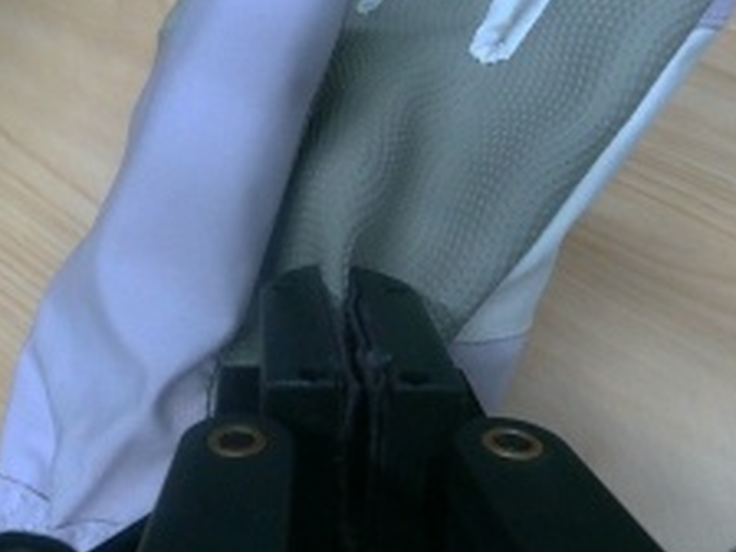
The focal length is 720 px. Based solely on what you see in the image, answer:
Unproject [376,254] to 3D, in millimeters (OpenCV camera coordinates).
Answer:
(1, -3, 116)

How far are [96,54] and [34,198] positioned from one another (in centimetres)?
5.3

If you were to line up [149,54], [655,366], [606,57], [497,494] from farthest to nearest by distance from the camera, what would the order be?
[149,54] > [655,366] > [606,57] > [497,494]

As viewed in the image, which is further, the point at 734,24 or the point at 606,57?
the point at 734,24

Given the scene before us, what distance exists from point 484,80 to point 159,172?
0.051 m

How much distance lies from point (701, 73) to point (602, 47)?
125mm

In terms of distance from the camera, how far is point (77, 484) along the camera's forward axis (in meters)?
0.104

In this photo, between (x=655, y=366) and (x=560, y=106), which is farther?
(x=655, y=366)

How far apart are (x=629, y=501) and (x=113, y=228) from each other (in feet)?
0.406

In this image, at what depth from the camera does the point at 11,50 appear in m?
0.214

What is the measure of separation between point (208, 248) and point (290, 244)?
0.015 m

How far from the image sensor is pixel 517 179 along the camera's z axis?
0.113 m

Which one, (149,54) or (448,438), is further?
(149,54)

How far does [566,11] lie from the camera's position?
106mm

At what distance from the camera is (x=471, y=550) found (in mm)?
70

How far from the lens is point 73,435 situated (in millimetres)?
107

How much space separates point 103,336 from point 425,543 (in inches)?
2.36

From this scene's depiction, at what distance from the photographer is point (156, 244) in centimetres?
10.7

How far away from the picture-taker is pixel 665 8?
10.3 cm

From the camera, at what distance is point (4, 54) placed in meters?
0.213

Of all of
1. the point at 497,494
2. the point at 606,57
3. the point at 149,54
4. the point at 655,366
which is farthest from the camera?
the point at 149,54

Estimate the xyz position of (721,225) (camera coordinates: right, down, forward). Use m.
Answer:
(0.087, -0.012, 0.193)

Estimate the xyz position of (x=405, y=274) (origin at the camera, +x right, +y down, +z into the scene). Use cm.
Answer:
(0.6, 0.0, 11.7)
